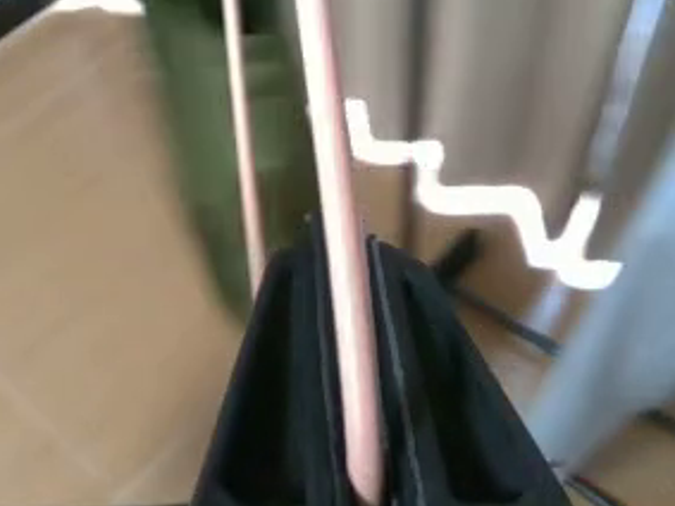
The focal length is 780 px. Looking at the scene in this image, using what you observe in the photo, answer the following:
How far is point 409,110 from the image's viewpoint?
1.150 meters

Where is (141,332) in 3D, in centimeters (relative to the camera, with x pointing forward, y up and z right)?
(122.1, -12.8, -31.4)

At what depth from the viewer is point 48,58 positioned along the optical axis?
5.247 feet

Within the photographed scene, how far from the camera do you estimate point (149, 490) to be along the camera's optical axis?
1074 mm

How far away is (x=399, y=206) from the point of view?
1.235 metres

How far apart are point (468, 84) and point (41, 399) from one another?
0.785m

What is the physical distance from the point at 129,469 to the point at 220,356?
216mm

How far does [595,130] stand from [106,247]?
31.57 inches

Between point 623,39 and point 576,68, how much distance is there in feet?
0.223

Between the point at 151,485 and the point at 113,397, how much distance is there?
16.0cm

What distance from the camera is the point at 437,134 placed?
45.50 inches

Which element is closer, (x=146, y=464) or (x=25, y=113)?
(x=146, y=464)

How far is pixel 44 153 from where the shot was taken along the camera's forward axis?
145.5 cm

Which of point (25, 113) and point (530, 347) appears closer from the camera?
point (530, 347)

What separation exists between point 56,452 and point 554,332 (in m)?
0.748

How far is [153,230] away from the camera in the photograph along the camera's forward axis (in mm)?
1330

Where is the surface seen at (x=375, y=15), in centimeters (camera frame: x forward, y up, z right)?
(105.1, 31.4, 4.8)

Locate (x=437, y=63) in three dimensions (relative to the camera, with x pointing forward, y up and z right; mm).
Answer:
(1042, 248, 129)

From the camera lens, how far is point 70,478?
109.4 cm

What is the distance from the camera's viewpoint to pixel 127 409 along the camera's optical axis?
1150mm
